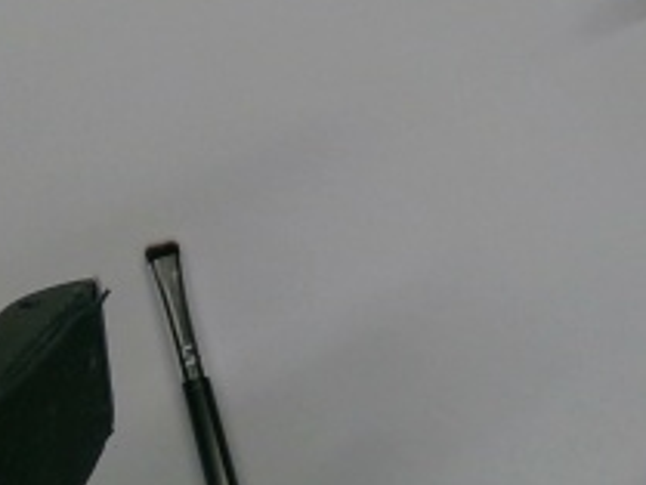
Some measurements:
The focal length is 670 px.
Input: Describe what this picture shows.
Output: A slim brush with a dark handle, a silvery metal neck and short dark bristles lies on a plain pale grey surface, with a dark object at the left edge.
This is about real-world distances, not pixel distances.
Input: need distance the point at (381, 437) to the point at (533, 464)
Use a full sentence.
Output: Measured in 3D, the distance from the point at (381, 437) to the point at (533, 464) is 0.039 m.
Input: Can you tell how far the thin black brush at (208, 418) is from the camera? Use a full sentence.
Output: The range from the camera to the thin black brush at (208, 418) is 0.168 m.
Input: Next, the distance between the thin black brush at (208, 418) and the point at (146, 186). Use a full sentence.
Output: The thin black brush at (208, 418) and the point at (146, 186) are 0.083 m apart.
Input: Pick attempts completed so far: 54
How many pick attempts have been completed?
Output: 54 pick attempts
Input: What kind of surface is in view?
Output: It is a plain, smooth, pale grey surface.
